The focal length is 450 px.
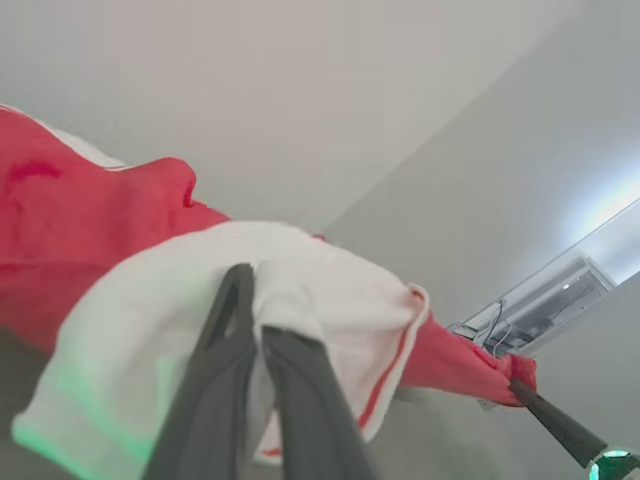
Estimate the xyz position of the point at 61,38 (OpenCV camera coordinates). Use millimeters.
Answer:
(-247, -193, 393)

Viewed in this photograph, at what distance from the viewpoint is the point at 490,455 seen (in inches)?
21.21

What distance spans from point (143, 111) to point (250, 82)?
0.13 metres

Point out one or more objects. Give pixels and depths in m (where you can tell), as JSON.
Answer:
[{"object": "garment", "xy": [64, 252]}, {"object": "pale wall", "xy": [266, 22], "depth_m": 0.469}, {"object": "white sleeve", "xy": [136, 343]}]

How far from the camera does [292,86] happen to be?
1.790 ft

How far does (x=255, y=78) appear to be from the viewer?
1.695 ft

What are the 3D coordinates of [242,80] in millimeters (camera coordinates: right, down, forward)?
(-90, -187, 513)

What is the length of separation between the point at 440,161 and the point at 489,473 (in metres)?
0.44

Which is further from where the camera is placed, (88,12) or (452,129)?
(452,129)

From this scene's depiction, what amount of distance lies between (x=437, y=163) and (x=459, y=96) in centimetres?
11.2

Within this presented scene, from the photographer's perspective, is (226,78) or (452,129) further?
(452,129)

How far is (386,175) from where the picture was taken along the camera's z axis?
0.74 meters

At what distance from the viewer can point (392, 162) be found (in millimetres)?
730

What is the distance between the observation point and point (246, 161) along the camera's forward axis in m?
0.60

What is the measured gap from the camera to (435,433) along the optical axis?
1.479 ft

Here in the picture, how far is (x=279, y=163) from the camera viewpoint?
0.64m

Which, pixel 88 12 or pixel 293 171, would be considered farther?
pixel 293 171

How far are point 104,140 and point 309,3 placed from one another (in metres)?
0.28
